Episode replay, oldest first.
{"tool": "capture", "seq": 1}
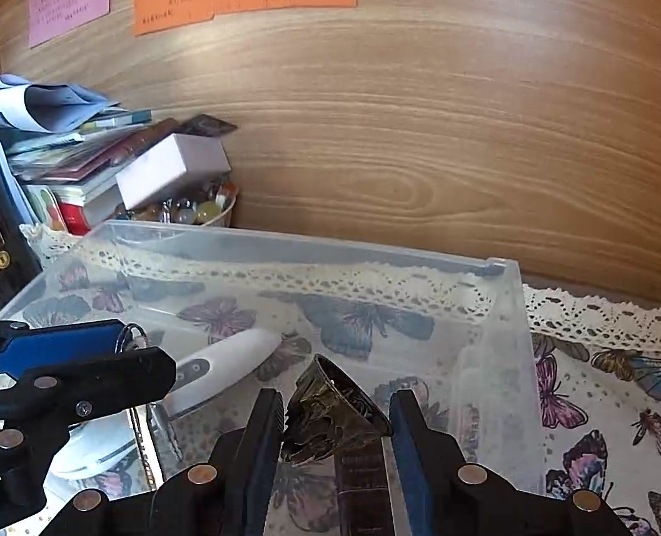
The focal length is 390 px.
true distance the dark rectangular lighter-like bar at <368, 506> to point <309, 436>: 7 cm
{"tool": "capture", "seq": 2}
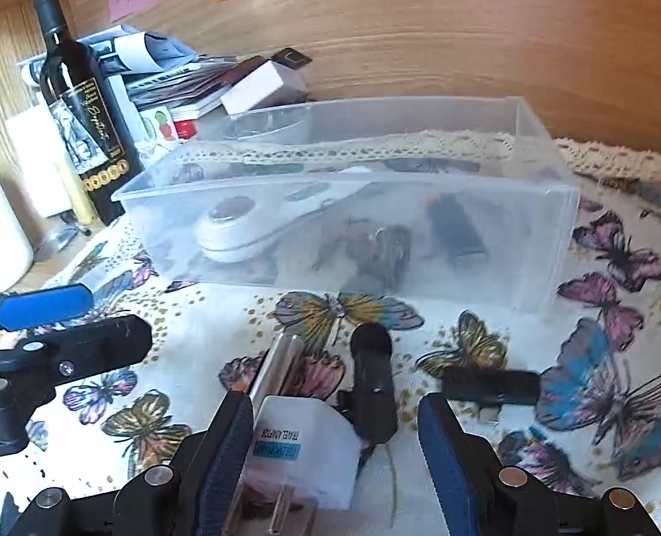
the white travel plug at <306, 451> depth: 11 cm
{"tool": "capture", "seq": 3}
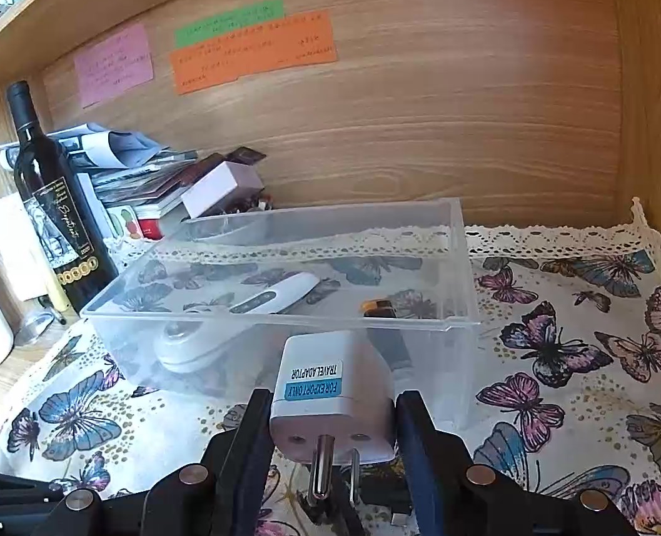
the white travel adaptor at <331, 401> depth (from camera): 9 cm
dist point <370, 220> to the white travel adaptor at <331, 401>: 25 cm
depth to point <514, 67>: 33 cm
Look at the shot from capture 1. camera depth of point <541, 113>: 24 cm
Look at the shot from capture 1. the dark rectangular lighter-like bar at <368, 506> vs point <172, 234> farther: point <172, 234>
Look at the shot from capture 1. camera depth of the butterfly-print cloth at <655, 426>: 16 cm
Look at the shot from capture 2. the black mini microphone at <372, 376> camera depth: 15 cm
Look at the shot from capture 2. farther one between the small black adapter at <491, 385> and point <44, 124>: point <44, 124>
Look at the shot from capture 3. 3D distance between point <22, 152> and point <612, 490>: 55 cm
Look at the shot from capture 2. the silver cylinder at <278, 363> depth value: 17 cm
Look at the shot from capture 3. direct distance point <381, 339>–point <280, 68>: 35 cm
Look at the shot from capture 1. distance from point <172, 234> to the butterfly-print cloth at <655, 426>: 32 cm
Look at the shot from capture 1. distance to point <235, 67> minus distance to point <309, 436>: 19 cm
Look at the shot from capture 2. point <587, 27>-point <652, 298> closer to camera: point <652, 298>
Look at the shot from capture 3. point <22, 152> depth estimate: 31 cm
